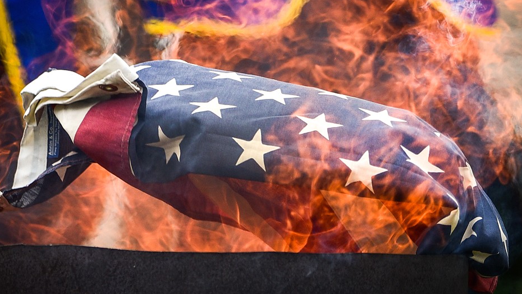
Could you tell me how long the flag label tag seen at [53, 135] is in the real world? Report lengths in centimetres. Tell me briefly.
The estimated length of the flag label tag seen at [53, 135] is 5.5 cm.
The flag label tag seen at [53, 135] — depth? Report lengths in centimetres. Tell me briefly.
The depth of the flag label tag seen at [53, 135] is 89.3 cm.
